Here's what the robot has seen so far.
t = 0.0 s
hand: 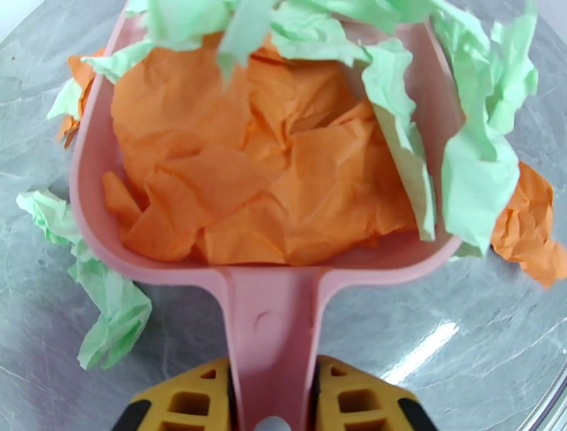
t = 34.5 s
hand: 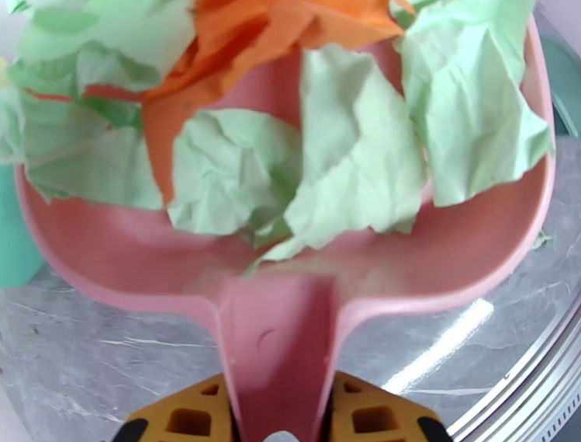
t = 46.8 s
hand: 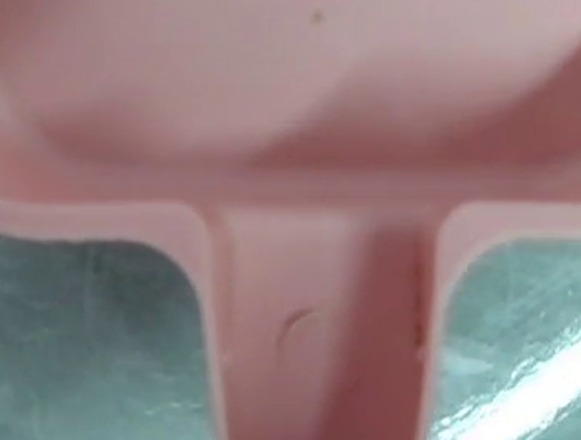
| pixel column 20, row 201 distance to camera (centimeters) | 7.6 |
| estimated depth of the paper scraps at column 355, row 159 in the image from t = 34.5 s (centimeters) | 7.1 |
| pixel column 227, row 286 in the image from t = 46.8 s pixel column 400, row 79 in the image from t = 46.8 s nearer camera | pixel column 227, row 286 in the image from t = 46.8 s |
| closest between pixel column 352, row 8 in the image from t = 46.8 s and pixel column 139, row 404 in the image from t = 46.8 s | pixel column 352, row 8 in the image from t = 46.8 s |
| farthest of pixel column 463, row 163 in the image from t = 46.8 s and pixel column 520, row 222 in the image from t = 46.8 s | pixel column 463, row 163 in the image from t = 46.8 s |
